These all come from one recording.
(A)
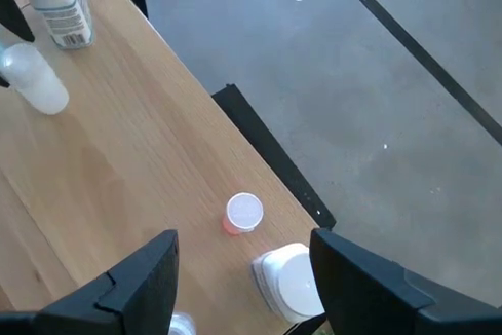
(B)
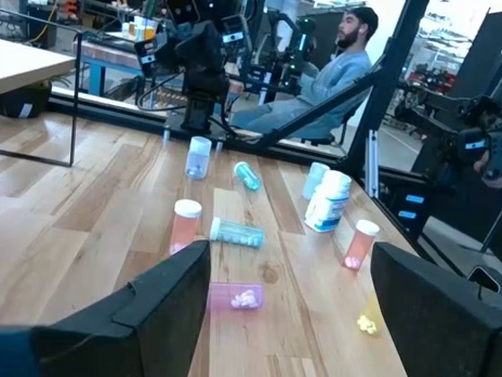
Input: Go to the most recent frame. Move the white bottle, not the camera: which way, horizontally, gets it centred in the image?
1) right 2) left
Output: 2
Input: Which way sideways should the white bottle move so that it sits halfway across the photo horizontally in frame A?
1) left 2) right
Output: 2
